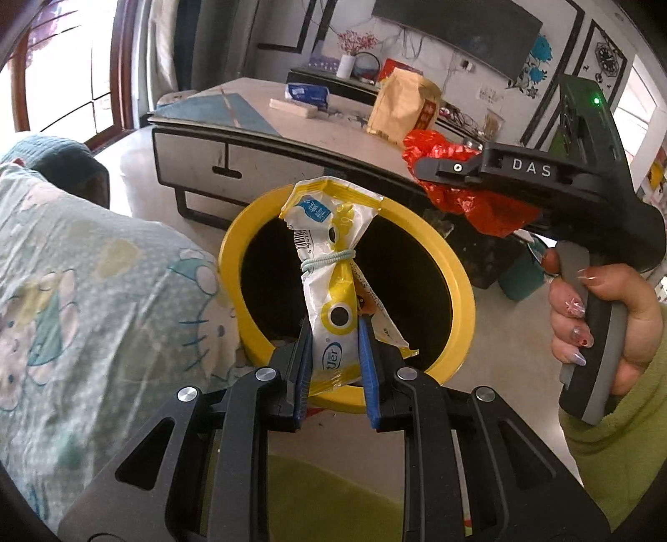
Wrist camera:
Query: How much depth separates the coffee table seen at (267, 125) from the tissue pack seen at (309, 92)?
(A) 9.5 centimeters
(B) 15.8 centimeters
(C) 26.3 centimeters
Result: (B)
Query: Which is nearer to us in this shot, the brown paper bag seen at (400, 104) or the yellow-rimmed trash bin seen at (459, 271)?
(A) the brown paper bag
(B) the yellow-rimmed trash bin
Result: (B)
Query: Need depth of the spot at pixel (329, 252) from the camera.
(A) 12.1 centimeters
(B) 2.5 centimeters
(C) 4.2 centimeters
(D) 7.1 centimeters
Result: (A)
